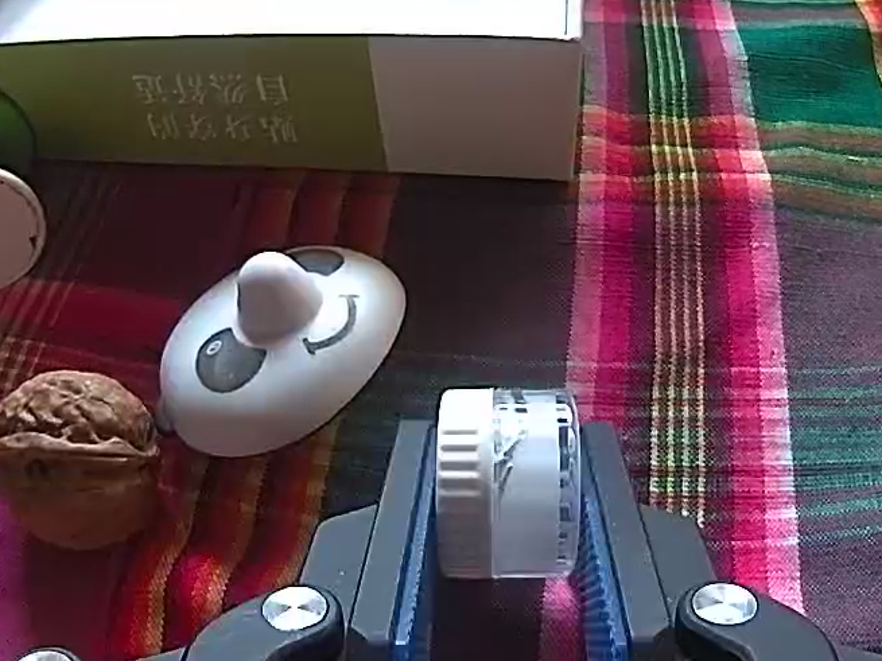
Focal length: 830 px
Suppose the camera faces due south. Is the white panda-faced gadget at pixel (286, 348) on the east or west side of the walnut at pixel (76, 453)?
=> west
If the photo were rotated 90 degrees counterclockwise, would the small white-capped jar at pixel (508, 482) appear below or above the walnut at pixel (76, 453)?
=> above
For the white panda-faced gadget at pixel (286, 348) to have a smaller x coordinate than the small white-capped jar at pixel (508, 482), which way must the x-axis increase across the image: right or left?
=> right
